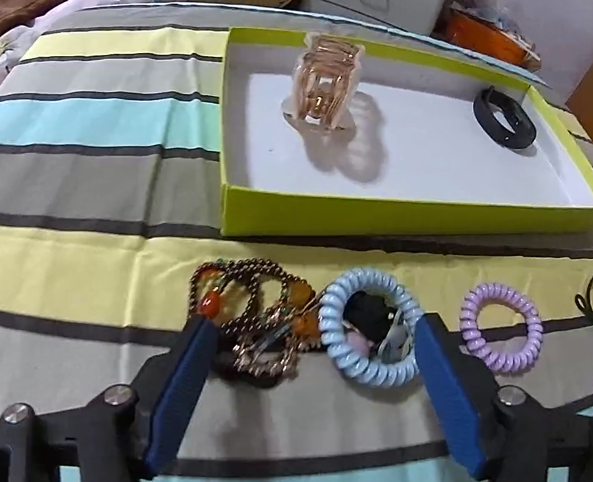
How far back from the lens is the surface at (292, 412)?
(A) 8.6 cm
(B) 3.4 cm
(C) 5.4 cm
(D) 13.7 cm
(D) 13.7 cm
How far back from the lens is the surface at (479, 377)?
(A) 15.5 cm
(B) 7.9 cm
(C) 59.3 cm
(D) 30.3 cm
(B) 7.9 cm
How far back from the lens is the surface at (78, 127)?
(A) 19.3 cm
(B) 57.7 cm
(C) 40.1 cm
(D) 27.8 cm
(A) 19.3 cm
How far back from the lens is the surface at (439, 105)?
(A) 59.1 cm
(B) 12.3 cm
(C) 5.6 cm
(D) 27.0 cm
(D) 27.0 cm
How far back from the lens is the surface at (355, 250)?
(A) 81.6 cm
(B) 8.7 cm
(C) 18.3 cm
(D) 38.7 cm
(C) 18.3 cm
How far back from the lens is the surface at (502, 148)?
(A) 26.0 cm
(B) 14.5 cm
(A) 26.0 cm
